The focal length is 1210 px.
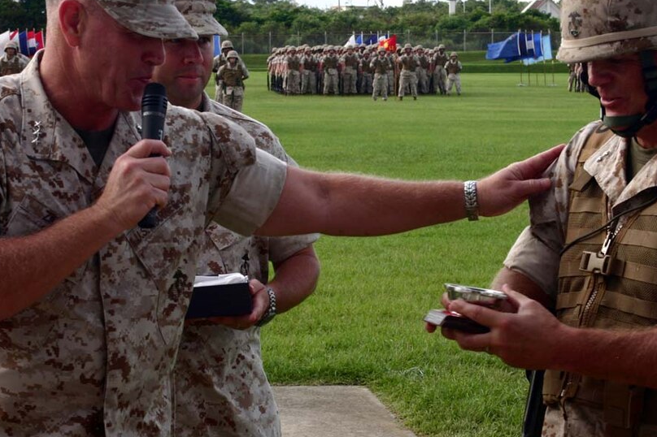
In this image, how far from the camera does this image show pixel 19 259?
9.51 feet

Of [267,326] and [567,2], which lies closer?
[567,2]

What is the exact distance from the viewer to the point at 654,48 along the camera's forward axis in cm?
325

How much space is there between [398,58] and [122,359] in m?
47.2

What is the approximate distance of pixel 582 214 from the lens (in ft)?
11.3

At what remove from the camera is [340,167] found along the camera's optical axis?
19387 mm

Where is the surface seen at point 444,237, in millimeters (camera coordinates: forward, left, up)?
(13341, -1274, -210)

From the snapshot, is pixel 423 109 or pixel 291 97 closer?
pixel 423 109

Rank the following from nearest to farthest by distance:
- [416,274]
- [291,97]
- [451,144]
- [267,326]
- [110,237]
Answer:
1. [110,237]
2. [267,326]
3. [416,274]
4. [451,144]
5. [291,97]

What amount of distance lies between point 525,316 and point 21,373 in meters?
1.30

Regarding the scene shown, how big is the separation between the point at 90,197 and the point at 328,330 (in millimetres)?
5836

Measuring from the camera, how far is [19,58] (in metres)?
29.0

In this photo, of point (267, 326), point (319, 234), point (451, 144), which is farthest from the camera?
point (451, 144)

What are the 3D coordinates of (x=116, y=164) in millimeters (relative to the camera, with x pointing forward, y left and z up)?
(3017, 527, 135)

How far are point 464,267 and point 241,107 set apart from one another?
24037 millimetres

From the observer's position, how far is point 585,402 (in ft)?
10.9

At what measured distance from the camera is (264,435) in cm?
409

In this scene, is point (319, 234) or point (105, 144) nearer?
point (105, 144)

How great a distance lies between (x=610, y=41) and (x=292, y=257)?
171cm

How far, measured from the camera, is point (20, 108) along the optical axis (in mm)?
3250

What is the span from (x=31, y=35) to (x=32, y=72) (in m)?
51.2

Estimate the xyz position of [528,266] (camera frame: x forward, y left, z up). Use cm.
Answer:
(354, -58, -14)

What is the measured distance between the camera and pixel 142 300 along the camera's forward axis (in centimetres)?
330
